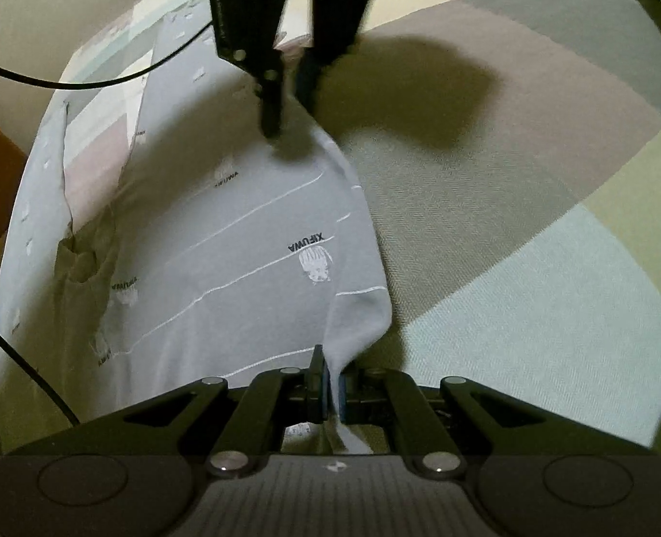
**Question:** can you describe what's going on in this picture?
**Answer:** a black gripper at the bottom is pinching the edge of a piece of printed cloth that's spread over a surface with big pastel color blocks. another dark gripper-like tool reaches in from the top, casting a shadow, and thin black cables run along the left side.

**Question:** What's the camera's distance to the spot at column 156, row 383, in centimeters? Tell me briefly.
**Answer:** Roughly 18 cm.

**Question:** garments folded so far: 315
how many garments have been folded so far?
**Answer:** 315 garments

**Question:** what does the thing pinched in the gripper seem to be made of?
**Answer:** soft fabric

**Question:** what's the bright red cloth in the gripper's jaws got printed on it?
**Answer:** the cloth is grey, not red; it has small white figures, dark lettering and white lines

